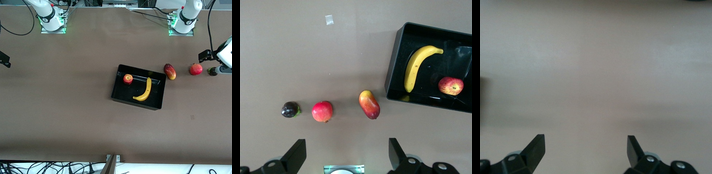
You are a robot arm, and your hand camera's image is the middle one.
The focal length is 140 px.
(1) In terms of depth, which comes first from the camera: the apple at (449,85) or the spot at (274,112)?
Solution: The apple at (449,85)
(2) Does the tray at (392,72) fall at a range of less than 60 cm from the camera?
Solution: Yes
(3) The tray at (392,72) from the banana at (416,67), distance, in cm?
Solution: 11.6 cm
